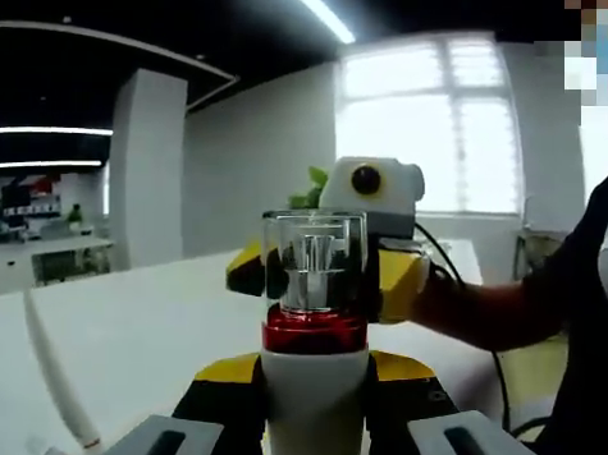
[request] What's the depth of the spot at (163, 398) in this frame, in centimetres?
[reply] 26.3
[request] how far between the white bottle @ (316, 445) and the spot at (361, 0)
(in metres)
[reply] 2.953
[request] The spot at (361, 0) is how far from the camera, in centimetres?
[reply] 188.7
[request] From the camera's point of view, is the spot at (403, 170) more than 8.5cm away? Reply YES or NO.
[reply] YES.
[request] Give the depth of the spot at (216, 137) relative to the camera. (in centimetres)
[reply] 352.0
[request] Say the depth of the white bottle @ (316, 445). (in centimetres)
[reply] 7.7
